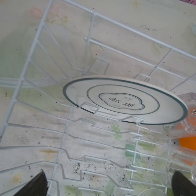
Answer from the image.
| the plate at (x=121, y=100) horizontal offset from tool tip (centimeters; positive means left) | -2.0 |
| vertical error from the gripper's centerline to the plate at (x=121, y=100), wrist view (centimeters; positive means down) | -1.1 |
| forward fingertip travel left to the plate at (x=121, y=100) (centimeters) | 11.4 |
